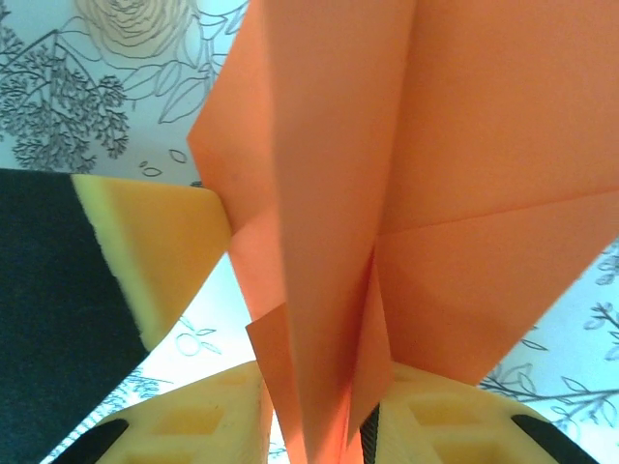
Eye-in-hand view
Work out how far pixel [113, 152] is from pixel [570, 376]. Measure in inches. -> 5.4 inches
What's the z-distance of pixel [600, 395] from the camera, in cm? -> 8.8 centimeters
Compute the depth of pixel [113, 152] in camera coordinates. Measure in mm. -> 112 millimeters
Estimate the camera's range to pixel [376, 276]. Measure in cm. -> 9.4 centimeters
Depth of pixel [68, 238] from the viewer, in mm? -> 63 millimeters
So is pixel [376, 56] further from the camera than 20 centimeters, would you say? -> no
